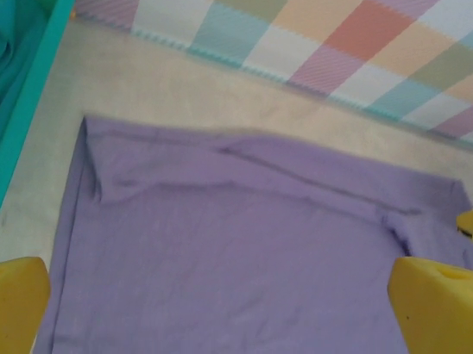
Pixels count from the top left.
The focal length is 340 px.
Robot, how far are your fingertips from the purple cloth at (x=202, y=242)?
1. 29 centimetres
2. 14 centimetres
3. 7 centimetres
4. 58 centimetres

1

